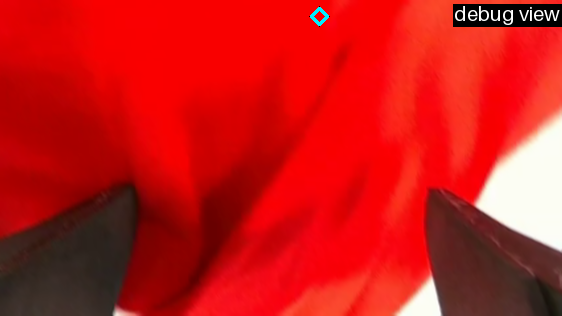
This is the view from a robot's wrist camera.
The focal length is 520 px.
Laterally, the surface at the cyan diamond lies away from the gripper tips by 0.01 m right.
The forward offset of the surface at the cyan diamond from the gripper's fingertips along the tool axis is 0.03 m.
